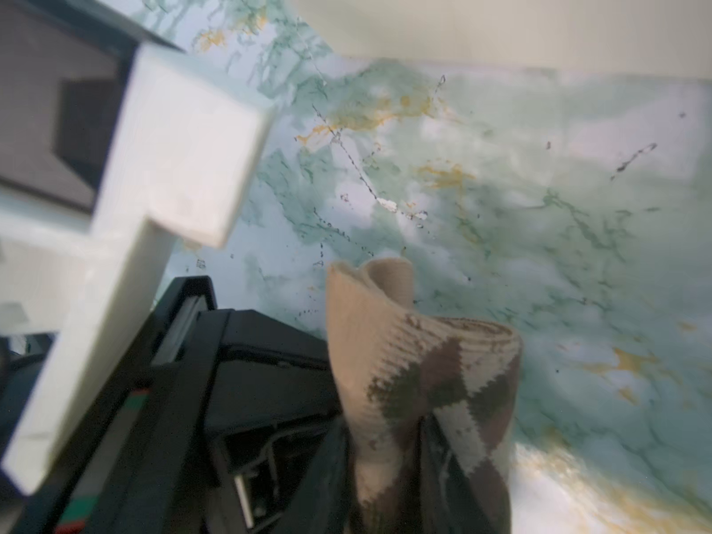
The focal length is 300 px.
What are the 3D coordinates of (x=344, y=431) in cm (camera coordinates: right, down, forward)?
(-0.3, 4.3, 8.5)

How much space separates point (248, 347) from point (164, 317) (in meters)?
0.03

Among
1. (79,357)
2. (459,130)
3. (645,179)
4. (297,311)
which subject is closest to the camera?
(79,357)

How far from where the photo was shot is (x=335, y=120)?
0.491ft

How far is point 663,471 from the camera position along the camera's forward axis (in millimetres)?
90

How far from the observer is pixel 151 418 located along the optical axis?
8.0 centimetres

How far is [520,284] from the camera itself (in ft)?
0.36

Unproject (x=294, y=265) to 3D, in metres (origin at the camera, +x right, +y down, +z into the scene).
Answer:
(-0.032, -0.001, 0.167)

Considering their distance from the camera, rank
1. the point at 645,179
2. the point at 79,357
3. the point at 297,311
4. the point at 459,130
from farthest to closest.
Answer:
the point at 297,311 > the point at 459,130 > the point at 645,179 > the point at 79,357

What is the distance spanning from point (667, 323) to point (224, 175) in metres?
0.13

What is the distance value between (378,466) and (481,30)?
0.13 metres

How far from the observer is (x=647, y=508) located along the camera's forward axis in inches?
3.65

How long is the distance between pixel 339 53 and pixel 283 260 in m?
0.10

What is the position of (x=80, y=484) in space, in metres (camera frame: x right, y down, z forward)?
(-0.060, 0.044, 0.071)

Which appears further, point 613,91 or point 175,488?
point 613,91

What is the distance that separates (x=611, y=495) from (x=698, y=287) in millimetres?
72

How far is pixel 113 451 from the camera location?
0.08m

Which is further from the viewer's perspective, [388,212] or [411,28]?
[388,212]

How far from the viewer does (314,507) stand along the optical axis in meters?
0.06

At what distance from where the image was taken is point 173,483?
0.07m

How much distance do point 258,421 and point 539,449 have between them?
101 mm

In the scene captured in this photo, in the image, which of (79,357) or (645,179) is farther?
(645,179)

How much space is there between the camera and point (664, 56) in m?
0.08
